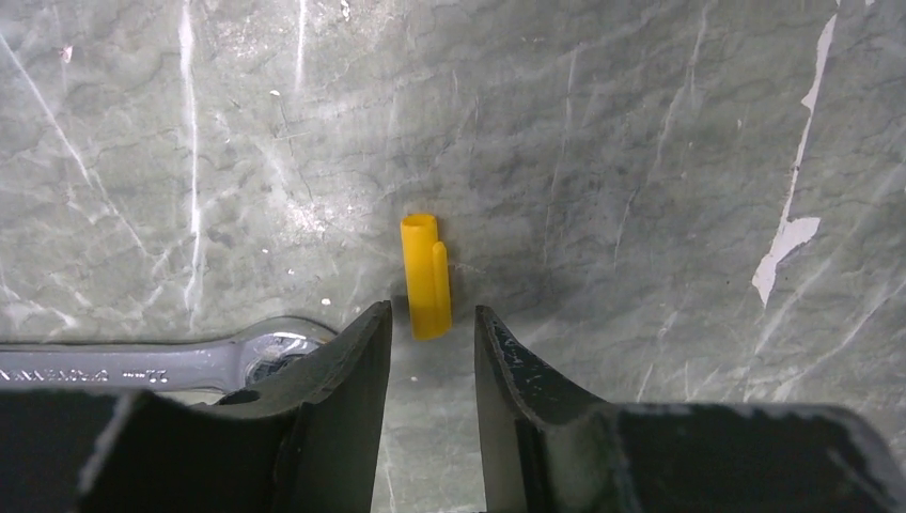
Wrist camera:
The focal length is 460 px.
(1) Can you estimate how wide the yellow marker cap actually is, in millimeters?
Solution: Roughly 13 millimeters
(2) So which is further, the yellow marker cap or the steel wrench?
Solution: The steel wrench
